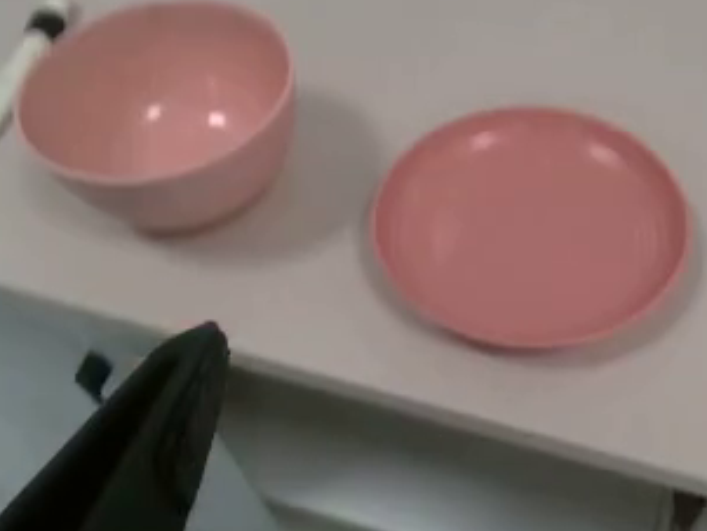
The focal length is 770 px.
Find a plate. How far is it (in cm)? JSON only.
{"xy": [527, 224], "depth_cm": 43.7}
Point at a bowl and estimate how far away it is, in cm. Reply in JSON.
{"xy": [158, 104], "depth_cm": 45.9}
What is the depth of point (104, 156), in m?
0.45
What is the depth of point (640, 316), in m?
0.38
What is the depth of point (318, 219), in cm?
44.6
